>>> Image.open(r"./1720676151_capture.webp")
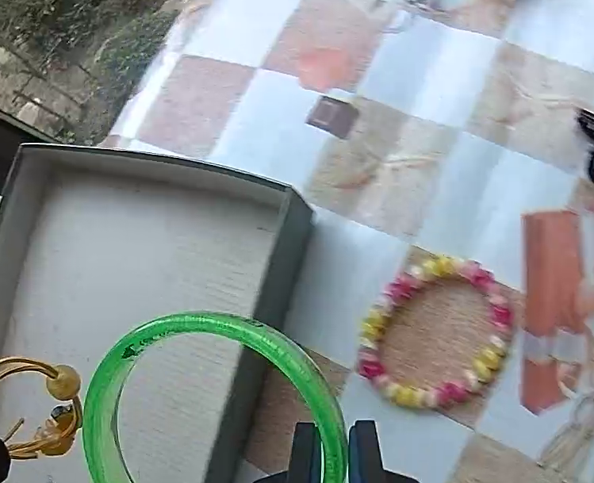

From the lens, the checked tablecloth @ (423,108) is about 9.8 inches away.
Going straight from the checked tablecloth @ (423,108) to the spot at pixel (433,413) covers 6.1 inches.
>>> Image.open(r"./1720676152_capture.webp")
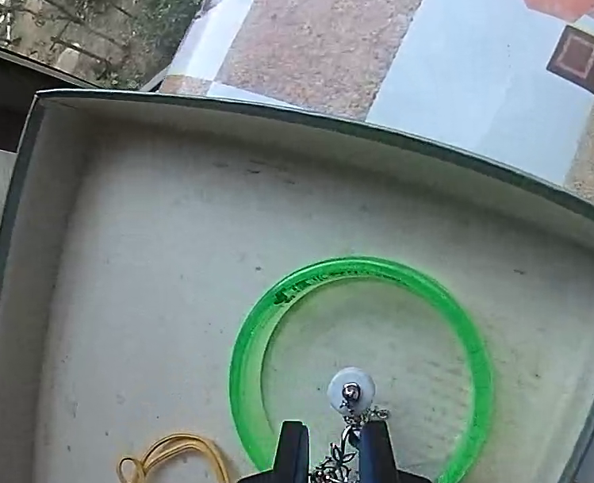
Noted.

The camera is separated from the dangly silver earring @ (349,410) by 5.1 inches.
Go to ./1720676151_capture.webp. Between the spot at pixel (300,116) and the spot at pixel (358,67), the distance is 1.8 inches.
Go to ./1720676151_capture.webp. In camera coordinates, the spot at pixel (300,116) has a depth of 10.6 inches.
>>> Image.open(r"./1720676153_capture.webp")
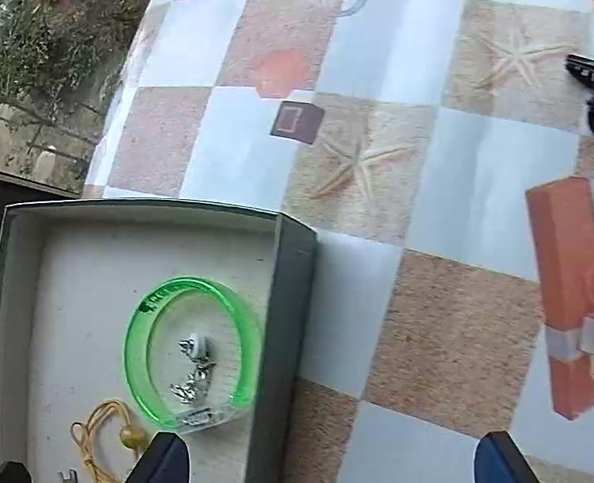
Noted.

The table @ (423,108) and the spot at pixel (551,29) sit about 3.0 inches from each other.
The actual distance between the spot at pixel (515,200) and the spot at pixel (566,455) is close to 4.2 inches.
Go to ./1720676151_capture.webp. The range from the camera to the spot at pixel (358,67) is 10.5 inches.
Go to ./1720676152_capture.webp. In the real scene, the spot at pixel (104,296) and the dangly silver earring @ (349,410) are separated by 4.5 inches, point to point.
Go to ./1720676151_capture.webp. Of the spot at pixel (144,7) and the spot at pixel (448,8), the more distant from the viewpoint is the spot at pixel (144,7).
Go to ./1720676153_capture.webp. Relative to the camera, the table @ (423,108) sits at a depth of 8.3 inches.
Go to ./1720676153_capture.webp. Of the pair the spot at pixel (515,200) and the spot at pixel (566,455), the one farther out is the spot at pixel (515,200).
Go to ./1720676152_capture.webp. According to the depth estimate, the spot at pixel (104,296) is 7.4 inches from the camera.
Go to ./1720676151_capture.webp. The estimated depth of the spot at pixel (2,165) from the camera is 24.9 inches.
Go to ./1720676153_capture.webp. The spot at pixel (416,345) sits 7.6 inches from the camera.
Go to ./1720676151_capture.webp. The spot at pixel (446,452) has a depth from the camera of 7.9 inches.
